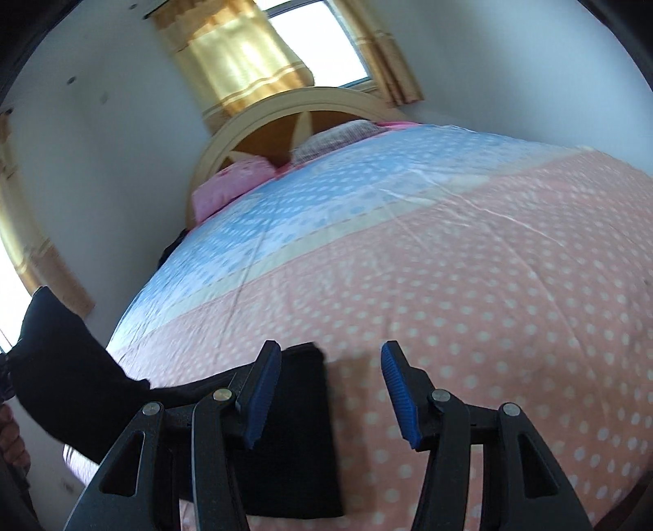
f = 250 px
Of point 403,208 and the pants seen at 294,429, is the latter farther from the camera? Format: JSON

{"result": false}

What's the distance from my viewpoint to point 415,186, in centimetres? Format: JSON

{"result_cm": 45.7}

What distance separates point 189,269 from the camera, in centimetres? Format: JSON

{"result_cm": 72.3}

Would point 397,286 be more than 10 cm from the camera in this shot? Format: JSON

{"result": true}

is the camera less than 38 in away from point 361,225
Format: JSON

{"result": true}

